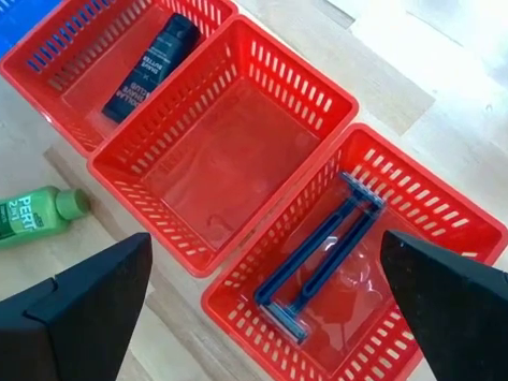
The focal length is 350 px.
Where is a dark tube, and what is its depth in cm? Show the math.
Position in the image: (142, 70)
Opposite edges: (115, 122), (190, 21)
Size in pixels = √((190 − 115)² + (122 − 21)²) = 126 px
Real size ≈ 10.4 cm
Depth = focal length × real size ÷ size in pixels = 350 × 10.4 ÷ 126 = 28.9 cm
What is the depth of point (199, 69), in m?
0.25
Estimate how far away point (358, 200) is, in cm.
25.3
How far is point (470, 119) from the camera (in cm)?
27.4
